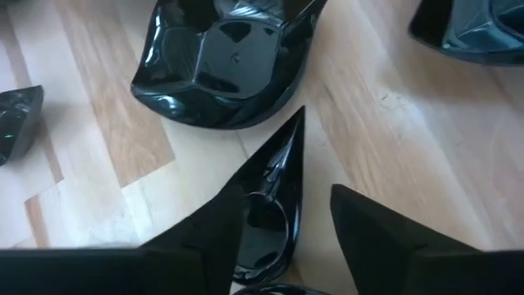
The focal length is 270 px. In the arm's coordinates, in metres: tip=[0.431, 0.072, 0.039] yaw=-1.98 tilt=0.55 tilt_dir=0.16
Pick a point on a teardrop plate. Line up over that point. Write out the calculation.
Teardrop plate: at (274, 205)
Where the gripper would land: (294, 191)
Offset right in the picture ≈ -0.008 m
Offset up in the picture ≈ -0.006 m
Picture right, in the arm's axes = (cos(yaw), sin(yaw)) = (cos(-1.98), sin(-1.98)) = (-0.398, -0.917)
Picture up, in the arm's axes = (-sin(yaw), cos(yaw)) = (0.917, -0.398)
Move = offset right * picture right + offset up * picture up = -0.008 * (-0.398, -0.917) + (-0.006) * (0.917, -0.398) = (-0.002, 0.010) m
Goal = tip + move = (0.431, 0.072) + (-0.002, 0.010) = (0.429, 0.082) m
Distance to move = sqrt((-0.002)^2 + 0.010^2) = 0.010 m
Lined up before the move (within 0.02 m)? 0.010 < 0.02, so yes
